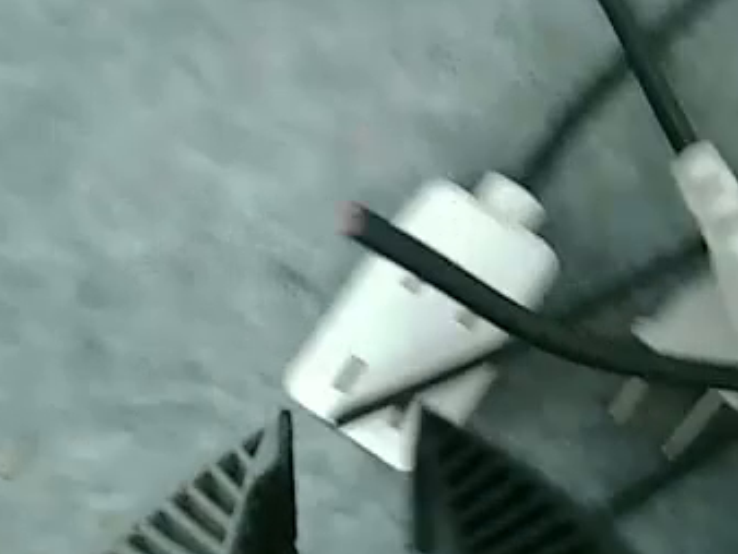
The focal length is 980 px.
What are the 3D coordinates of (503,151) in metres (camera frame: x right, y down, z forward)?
(0.027, -0.025, 0.198)

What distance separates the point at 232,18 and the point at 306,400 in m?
0.085

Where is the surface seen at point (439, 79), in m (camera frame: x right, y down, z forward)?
(0.015, -0.041, 0.202)

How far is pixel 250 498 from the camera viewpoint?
10.5 cm

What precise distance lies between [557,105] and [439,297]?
50mm

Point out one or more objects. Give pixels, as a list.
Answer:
- white socket [426, 304]

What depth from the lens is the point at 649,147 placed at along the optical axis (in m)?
0.196

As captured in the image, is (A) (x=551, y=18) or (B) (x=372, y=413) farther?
(A) (x=551, y=18)

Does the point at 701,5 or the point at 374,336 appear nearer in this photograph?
the point at 374,336

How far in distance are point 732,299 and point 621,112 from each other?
0.048 meters

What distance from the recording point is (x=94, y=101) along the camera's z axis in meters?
0.207

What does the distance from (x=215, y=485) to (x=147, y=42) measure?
0.418 ft

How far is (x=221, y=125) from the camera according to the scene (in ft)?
0.669

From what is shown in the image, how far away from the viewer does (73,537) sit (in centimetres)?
19.4

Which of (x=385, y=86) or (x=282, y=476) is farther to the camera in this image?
(x=385, y=86)

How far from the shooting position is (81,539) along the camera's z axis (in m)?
0.194

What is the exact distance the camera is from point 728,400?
0.583 feet

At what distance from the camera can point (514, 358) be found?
191 millimetres
